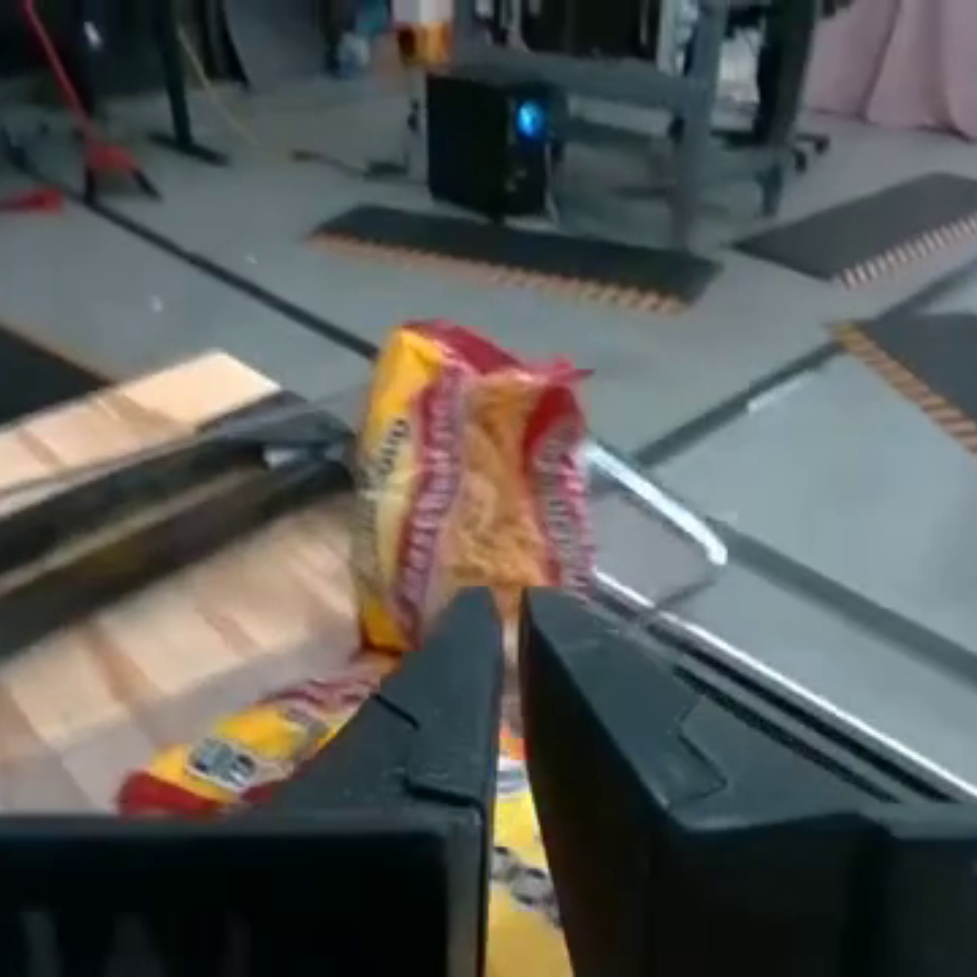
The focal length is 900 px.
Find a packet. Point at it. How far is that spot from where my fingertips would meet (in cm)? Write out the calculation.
Where the fingertips would meet: pixel (531, 641), depth ≈ 10.9 cm
Packet: pixel (473, 503), depth ≈ 28.9 cm
Forward = object depth − fingertip depth = 28.9 − 10.9 = 18.0 cm
Right of the fingertips ≈ -0.1 cm
Down from the fingertips ≈ -1.4 cm
Total distance = √(forward² + right² + down²) = √(18.0² + (-0.1)² + (-1.4)²) = 18.1 cm
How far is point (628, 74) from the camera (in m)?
2.90
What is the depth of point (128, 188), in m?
3.79
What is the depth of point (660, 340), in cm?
248.0
